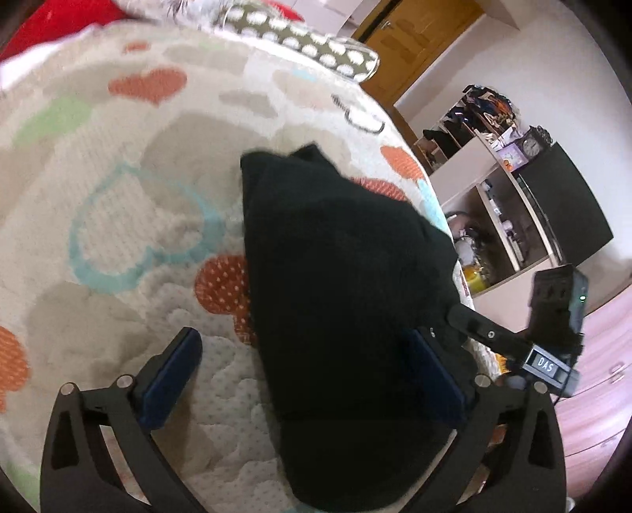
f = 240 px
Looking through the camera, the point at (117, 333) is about 8.7 centimetres away.
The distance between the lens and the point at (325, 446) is 8.8 centimetres.
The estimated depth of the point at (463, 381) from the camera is 6.5 centimetres.
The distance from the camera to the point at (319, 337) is 10.7 centimetres.
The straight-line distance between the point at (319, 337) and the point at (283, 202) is 7.3 centimetres.
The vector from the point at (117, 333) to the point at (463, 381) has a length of 14.8 centimetres.
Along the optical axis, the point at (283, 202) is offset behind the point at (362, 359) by 2.7 centimetres.
